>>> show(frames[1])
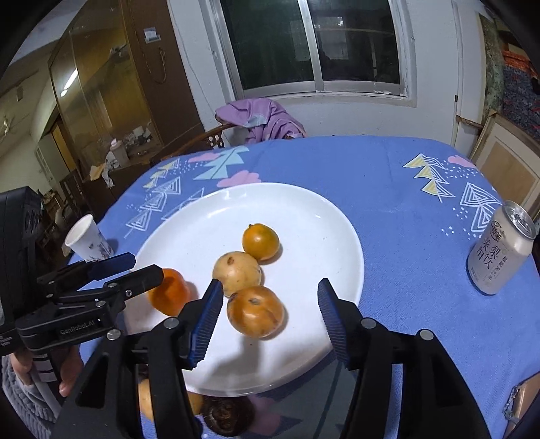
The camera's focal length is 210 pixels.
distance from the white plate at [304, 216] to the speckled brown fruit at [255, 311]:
13.8 cm
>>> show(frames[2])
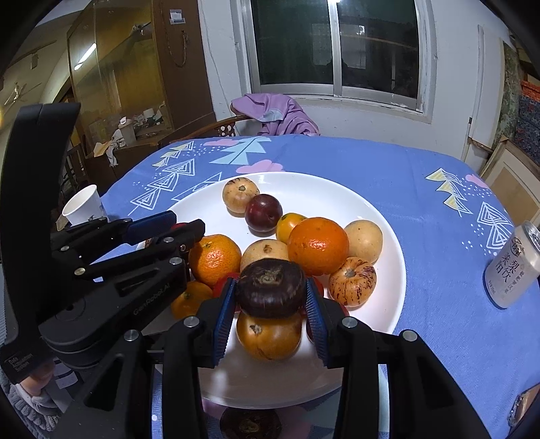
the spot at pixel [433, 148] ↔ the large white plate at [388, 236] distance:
124.8 cm
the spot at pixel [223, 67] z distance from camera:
97.9 cm
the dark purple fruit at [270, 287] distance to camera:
10.6 cm
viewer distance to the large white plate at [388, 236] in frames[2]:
16.9 cm
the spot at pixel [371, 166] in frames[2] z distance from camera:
32.2 cm
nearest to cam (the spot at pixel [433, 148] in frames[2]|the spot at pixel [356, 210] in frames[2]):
The spot at pixel [356, 210] in frames[2]
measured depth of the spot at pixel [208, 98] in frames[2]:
111.9 cm
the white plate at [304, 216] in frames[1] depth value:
24.6 cm
